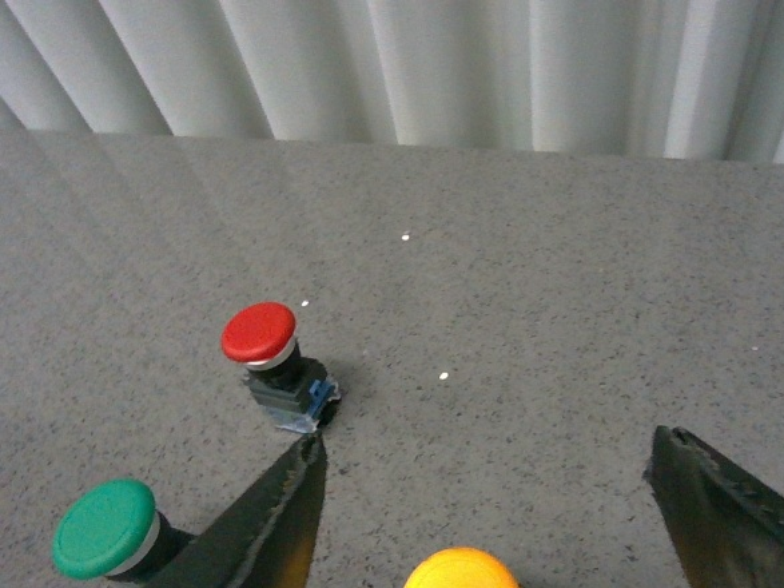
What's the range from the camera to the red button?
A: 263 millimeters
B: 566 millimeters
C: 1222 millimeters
A
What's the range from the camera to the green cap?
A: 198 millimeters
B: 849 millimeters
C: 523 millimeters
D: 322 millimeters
A
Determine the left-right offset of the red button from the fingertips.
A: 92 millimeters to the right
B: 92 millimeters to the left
B
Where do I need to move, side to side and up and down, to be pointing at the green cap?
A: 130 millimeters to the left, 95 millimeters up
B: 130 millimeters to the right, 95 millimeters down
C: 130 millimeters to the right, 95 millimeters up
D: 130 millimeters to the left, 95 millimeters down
D
